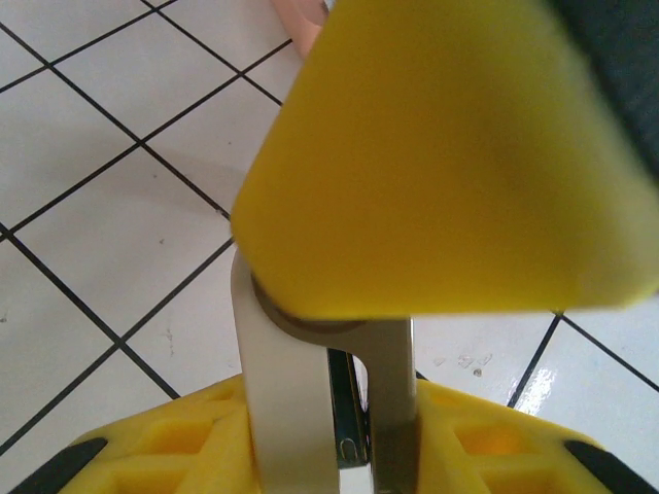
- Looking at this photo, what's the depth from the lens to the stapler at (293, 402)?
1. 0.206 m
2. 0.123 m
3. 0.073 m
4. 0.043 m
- 3
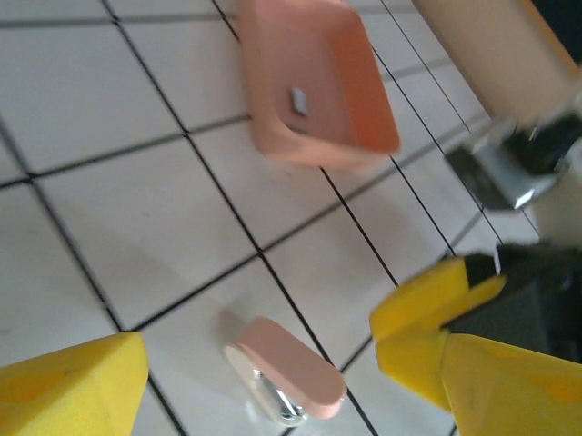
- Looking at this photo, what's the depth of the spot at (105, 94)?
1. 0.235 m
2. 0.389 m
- 1
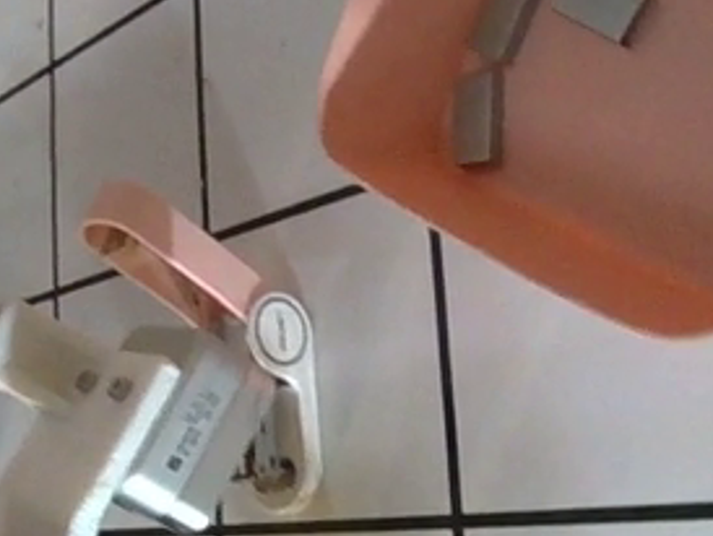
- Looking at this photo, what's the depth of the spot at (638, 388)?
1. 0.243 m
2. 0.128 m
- 1
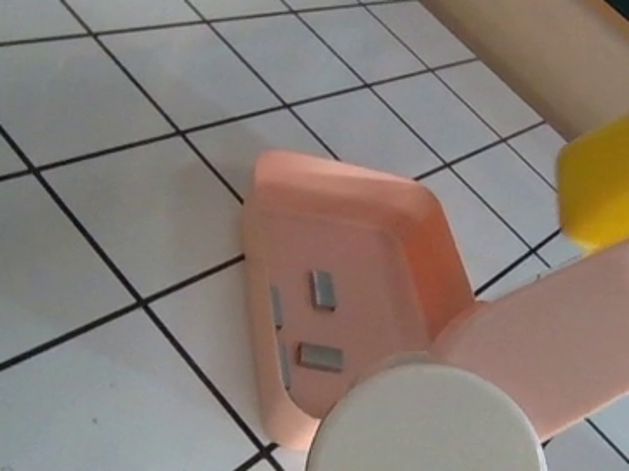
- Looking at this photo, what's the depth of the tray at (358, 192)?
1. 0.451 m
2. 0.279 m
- 1
